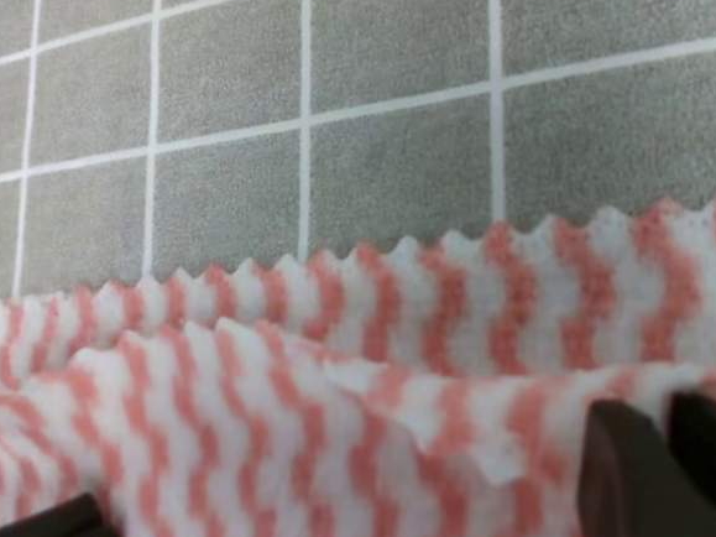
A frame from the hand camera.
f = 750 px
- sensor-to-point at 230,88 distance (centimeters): 20.0
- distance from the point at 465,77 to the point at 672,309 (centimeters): 6.8
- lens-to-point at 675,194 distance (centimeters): 14.8
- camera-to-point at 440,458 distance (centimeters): 14.5
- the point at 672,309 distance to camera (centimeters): 14.4
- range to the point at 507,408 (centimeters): 13.7
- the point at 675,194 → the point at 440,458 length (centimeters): 6.8
